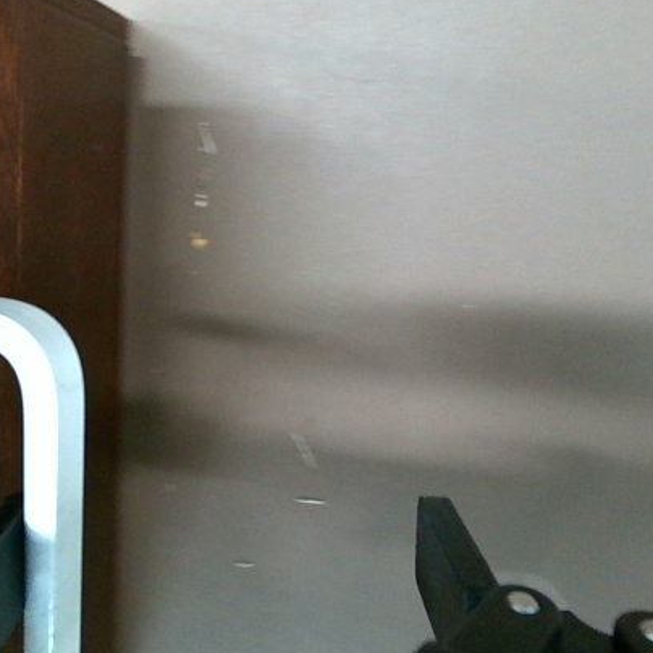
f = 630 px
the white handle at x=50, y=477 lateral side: Left
